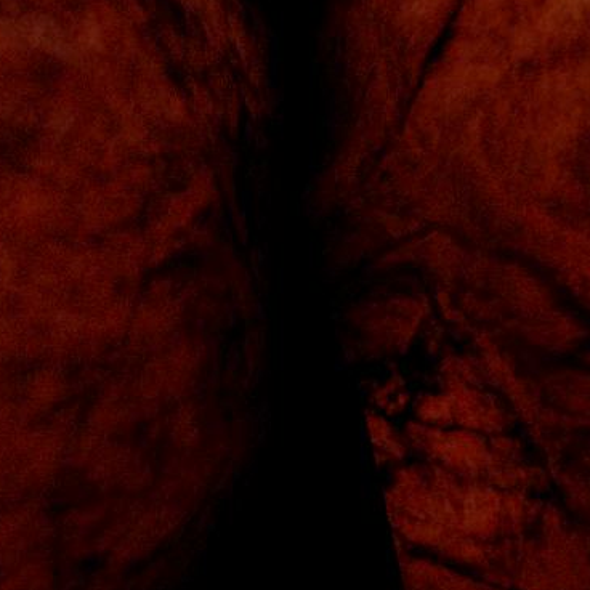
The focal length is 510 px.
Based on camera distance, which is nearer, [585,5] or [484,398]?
[585,5]

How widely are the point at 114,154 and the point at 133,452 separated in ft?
5.48

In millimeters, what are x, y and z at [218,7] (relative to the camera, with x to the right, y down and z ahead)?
(-495, -1837, 3140)

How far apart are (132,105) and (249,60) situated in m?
1.55

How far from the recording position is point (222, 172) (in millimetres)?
3301

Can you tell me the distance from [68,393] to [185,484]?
1.45m

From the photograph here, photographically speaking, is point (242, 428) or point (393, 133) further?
point (393, 133)

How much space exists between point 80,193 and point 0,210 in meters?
0.37

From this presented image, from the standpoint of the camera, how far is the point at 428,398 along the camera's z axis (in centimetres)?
430

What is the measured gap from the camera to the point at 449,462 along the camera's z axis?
4.24 metres

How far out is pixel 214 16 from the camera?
3075 mm

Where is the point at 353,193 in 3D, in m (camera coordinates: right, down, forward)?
(0.53, -0.97, 4.85)

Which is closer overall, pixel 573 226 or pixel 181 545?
pixel 573 226

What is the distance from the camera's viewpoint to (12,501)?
230 centimetres

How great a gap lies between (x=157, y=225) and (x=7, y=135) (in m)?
0.91

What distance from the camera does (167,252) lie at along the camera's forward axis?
2889 millimetres

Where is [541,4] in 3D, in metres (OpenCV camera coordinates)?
(1.42, -1.71, 3.02)

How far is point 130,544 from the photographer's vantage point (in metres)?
3.28

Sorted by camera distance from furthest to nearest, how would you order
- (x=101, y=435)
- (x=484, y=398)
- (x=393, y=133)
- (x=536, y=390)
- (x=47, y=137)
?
(x=393, y=133)
(x=484, y=398)
(x=536, y=390)
(x=101, y=435)
(x=47, y=137)

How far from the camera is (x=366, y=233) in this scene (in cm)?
471

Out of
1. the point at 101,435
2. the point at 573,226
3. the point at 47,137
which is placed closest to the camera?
the point at 47,137

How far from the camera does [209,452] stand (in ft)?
12.2

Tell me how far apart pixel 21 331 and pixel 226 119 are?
1.92 m
